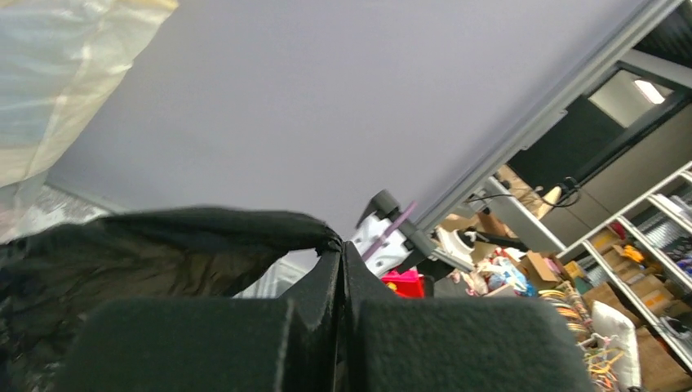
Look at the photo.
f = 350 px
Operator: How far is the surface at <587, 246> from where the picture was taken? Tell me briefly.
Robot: In camera coordinates, the surface at <587, 246> has a depth of 360.5 cm.
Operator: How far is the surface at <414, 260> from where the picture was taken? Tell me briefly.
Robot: In camera coordinates, the surface at <414, 260> has a depth of 42.2 cm.
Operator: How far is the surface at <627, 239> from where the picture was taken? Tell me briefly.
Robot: In camera coordinates, the surface at <627, 239> has a depth of 338.3 cm.
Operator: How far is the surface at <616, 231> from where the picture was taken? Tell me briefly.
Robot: In camera coordinates, the surface at <616, 231> has a depth of 351.0 cm.
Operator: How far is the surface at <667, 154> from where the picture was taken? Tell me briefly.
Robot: In camera coordinates, the surface at <667, 154> has a depth of 342.4 cm.
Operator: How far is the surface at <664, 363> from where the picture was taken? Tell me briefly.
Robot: In camera coordinates, the surface at <664, 363> has a depth of 254.9 cm.
